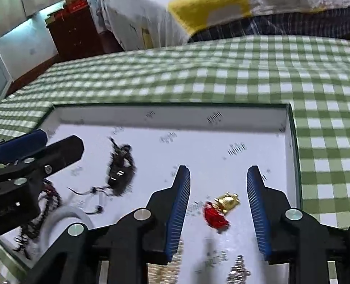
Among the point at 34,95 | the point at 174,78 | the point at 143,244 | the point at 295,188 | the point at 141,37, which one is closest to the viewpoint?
the point at 143,244

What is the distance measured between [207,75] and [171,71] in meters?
0.06

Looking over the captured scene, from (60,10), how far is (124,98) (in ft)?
6.73

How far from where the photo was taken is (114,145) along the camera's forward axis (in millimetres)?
263

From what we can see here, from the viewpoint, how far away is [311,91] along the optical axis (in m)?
0.23

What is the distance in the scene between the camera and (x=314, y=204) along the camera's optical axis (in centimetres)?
15.5

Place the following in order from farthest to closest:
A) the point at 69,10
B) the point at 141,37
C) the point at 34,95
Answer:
the point at 69,10, the point at 141,37, the point at 34,95

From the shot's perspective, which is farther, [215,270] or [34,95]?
[34,95]

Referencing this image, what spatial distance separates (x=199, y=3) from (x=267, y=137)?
41.0 centimetres

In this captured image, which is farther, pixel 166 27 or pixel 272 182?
pixel 166 27

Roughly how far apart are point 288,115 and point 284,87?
0.270 ft

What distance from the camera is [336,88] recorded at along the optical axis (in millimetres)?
226

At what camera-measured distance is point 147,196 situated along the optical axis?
0.21 meters

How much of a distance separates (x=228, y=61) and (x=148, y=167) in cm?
23.6

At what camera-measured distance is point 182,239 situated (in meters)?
0.17

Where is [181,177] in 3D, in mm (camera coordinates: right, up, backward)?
(3, -18, -111)

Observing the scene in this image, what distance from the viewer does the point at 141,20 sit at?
0.65m

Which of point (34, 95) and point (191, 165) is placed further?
point (34, 95)

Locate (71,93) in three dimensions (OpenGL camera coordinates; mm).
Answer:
(-203, 86, -395)

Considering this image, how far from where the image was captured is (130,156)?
0.771 ft

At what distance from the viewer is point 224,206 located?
17.4 centimetres

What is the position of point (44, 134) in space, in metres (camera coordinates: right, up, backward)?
(-0.128, 0.003, -0.190)

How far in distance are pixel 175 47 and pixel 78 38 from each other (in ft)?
6.19
